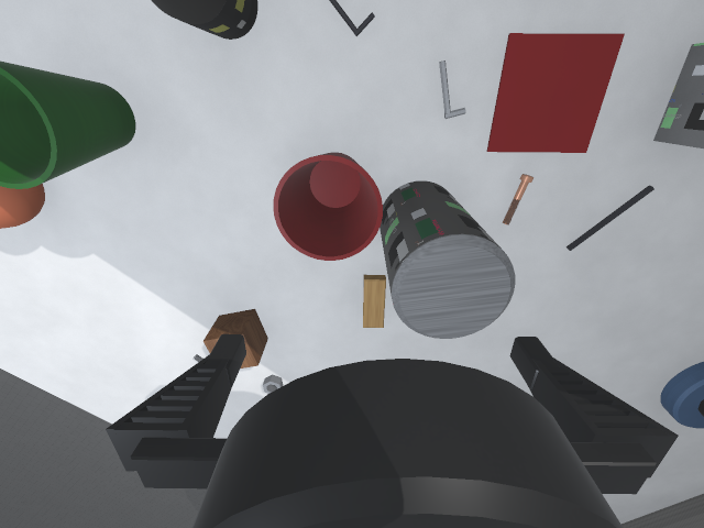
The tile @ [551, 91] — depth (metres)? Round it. I'd say 0.23 metres.
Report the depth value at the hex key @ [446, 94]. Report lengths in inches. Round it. Somewhere near 9 inches.
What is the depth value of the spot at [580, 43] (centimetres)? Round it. The depth is 22 centimetres.
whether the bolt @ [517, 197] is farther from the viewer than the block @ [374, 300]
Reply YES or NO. NO
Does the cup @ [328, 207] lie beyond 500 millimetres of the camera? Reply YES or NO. NO
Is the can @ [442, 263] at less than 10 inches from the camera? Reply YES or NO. YES
